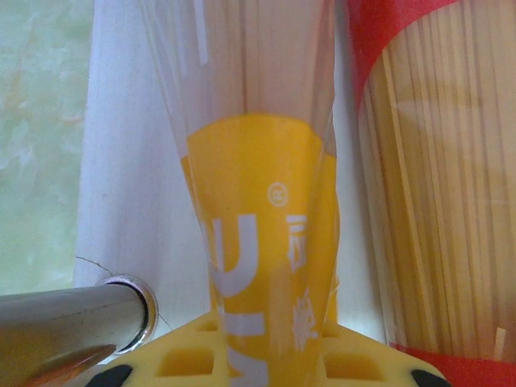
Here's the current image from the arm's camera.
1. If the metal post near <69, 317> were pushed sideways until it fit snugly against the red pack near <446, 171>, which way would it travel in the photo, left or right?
right
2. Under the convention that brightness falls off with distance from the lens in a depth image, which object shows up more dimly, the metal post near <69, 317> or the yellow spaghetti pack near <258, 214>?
the metal post
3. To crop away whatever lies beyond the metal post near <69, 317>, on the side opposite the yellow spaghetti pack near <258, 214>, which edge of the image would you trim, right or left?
left
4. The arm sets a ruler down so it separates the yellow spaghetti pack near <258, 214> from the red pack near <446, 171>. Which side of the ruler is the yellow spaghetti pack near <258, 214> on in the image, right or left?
left
